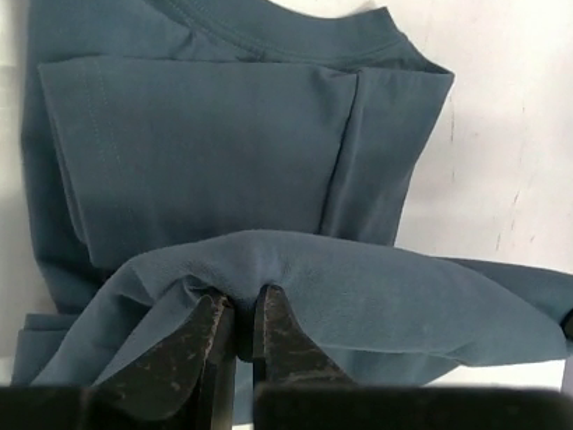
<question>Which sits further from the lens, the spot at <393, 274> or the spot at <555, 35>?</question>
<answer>the spot at <555, 35></answer>
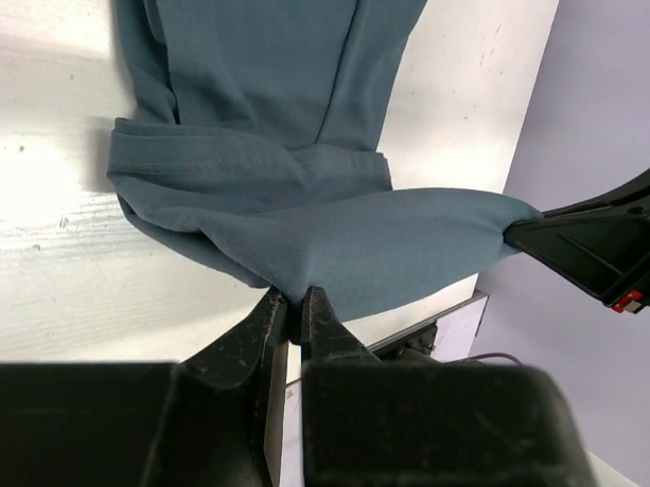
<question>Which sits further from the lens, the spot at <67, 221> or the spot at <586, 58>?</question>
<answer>the spot at <586, 58></answer>
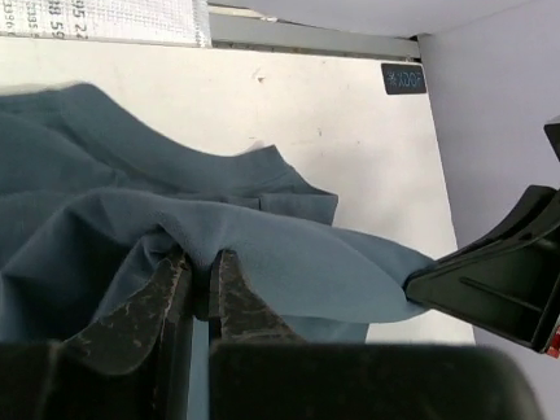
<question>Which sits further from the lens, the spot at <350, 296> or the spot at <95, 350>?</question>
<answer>the spot at <350, 296></answer>
